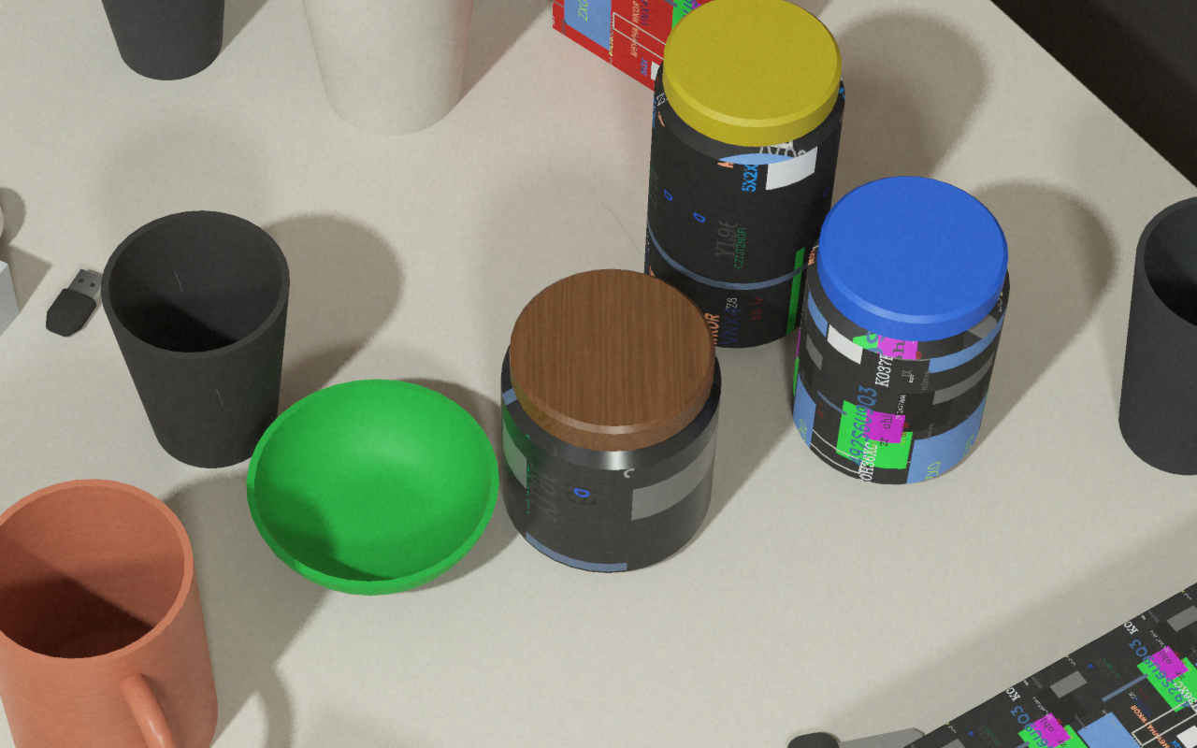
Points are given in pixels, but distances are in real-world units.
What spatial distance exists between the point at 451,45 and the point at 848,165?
17.8cm

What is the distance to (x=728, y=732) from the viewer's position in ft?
3.539

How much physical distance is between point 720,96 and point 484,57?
0.223 metres

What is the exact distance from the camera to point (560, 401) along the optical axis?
1.048 m

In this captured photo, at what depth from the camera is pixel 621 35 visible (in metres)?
1.253

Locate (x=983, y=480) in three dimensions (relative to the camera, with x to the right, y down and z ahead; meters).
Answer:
(0.152, 0.042, 1.148)

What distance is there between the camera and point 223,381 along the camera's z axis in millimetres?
1086

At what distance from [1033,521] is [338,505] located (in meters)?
0.272

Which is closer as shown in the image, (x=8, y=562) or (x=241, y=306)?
(x=8, y=562)

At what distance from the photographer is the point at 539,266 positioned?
120.7 centimetres

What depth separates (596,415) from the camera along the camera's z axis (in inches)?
41.13

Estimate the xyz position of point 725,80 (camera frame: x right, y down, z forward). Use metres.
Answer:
(0.047, -0.109, 1.082)

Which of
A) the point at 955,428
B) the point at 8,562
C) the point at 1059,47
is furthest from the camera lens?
the point at 1059,47

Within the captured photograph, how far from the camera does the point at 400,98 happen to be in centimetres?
122.4

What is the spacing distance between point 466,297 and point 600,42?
145mm

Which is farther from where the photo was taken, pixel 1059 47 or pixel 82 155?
pixel 1059 47

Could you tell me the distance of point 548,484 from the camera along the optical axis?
42.34 inches
